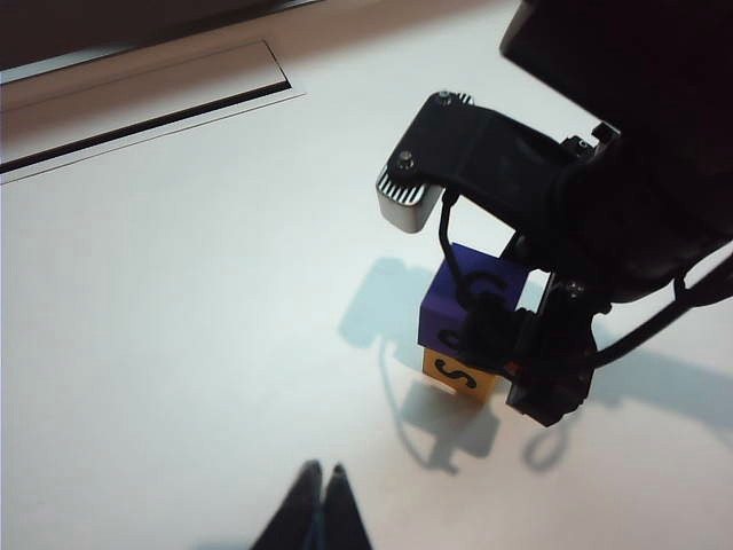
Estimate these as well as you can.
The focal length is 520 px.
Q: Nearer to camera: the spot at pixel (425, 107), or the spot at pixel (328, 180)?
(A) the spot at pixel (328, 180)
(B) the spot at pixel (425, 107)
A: B
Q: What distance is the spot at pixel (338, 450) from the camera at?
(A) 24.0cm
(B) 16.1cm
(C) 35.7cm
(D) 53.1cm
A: C
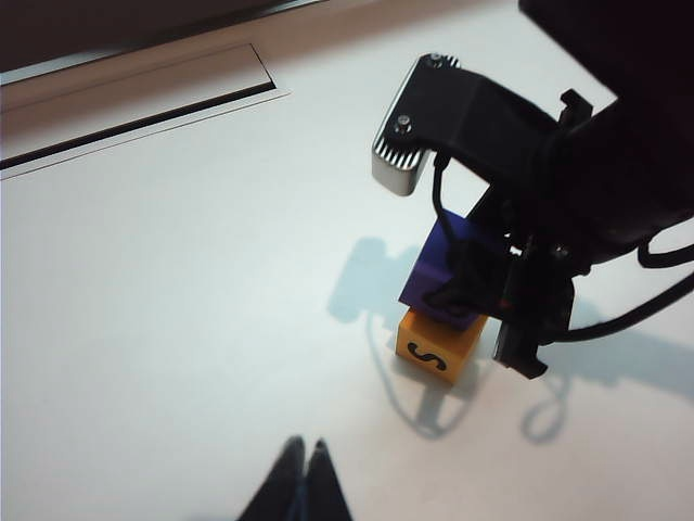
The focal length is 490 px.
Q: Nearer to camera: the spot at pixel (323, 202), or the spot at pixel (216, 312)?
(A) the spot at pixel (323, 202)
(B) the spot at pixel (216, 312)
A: B
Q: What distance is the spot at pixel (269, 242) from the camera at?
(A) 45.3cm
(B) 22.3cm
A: A
